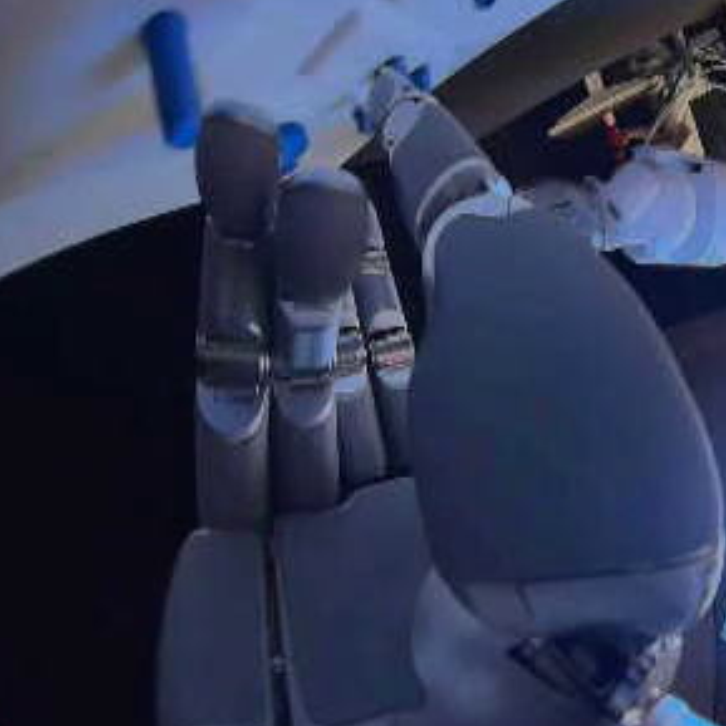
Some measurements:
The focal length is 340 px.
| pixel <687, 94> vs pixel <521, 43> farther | pixel <687, 94> |
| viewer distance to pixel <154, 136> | 0.154 metres |
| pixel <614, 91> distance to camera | 0.968 metres |
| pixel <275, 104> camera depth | 0.187 metres |
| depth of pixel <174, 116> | 0.085 metres |
